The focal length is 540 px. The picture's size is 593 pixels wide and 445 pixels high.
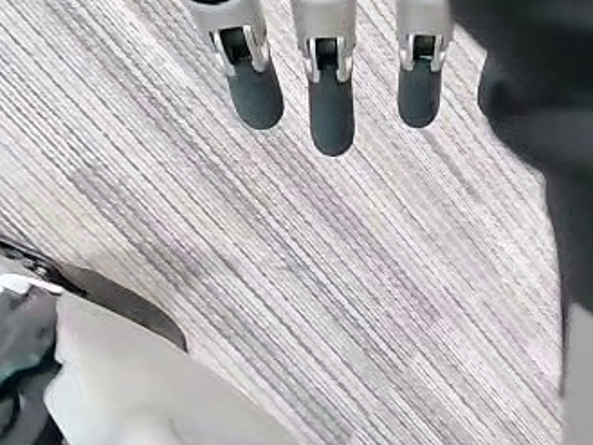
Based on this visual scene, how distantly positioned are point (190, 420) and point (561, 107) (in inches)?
4.26

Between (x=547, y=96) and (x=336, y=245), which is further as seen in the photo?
(x=336, y=245)

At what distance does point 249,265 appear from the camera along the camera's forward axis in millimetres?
456

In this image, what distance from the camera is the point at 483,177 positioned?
1.749 ft

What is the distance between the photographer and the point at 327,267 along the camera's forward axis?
1.558 ft

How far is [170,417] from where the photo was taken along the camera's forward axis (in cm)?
12.6

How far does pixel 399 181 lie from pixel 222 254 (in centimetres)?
17.8

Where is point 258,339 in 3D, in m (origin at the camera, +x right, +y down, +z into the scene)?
(-0.030, 0.096, 0.450)

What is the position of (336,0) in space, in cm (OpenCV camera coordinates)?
(1.0, -5.3, 12.8)

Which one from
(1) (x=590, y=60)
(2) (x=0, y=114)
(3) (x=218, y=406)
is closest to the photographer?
(1) (x=590, y=60)

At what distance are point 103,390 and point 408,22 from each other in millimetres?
116

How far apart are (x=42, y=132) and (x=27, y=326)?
0.900ft

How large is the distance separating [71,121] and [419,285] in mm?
322

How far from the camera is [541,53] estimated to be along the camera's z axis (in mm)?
47

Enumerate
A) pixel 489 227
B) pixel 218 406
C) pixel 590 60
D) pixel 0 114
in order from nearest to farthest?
pixel 590 60 → pixel 218 406 → pixel 0 114 → pixel 489 227

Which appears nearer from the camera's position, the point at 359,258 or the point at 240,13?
the point at 240,13

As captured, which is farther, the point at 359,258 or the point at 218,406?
the point at 359,258

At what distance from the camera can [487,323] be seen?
0.52 meters

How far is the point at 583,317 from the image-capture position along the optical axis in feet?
0.19

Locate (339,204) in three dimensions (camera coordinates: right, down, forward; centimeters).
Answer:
(3.9, -1.6, 48.5)

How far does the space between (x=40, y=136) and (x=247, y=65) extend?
0.32 metres

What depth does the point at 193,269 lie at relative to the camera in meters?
0.44

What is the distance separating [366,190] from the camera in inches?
19.43
